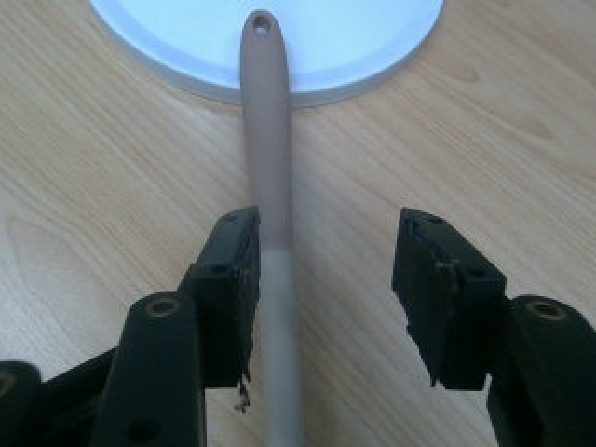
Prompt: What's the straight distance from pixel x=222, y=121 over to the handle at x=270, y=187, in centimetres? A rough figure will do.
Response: 5 centimetres

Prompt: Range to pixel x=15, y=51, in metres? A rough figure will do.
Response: 0.19 metres

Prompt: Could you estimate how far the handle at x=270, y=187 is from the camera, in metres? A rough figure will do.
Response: 0.17 metres

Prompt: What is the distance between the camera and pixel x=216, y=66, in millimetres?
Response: 194 millimetres

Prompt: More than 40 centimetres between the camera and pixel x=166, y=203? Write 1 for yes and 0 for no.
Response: 0

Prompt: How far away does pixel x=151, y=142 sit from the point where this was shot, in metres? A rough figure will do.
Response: 0.19 metres

